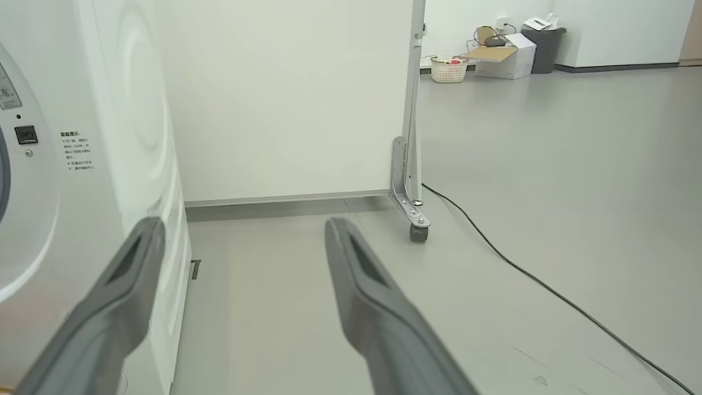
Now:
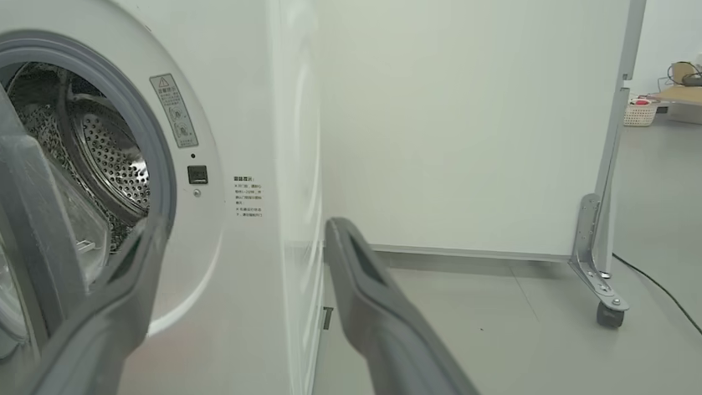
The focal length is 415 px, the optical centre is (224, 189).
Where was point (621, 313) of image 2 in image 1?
[425, 229]
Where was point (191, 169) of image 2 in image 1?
[18, 130]
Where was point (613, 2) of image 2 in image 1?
out of view
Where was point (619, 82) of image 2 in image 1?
[412, 41]
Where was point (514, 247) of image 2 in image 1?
[348, 187]
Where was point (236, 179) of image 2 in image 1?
[63, 135]
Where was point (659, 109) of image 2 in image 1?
[469, 67]
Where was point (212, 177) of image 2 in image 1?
[40, 136]
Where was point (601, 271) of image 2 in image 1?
[414, 200]
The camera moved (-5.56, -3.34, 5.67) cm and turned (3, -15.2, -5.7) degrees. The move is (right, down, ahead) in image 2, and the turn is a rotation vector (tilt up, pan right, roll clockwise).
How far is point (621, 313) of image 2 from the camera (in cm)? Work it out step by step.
In image 1: (425, 229)
Lens distortion: too large to triangulate
Estimated depth ≈ 75.4 cm
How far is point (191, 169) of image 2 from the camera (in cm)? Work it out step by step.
In image 1: (18, 130)
Lens distortion: small
Corrected for the turn = (18, 130) rotated by (-3, 15.2, 5.7) degrees = (148, 143)
Shift in x = 148 - 191 = -43 px
Pixels from centre = 148 - 224 = -76 px
Depth = (focal length · move right - pixels from centre · move ahead) / shift = (415 · (-5.56) - (-76) · 5.67) / (-43) = (-2307.4 - (-430.92)) / (-43) = -1876.48 / (-43) = 43.6 cm
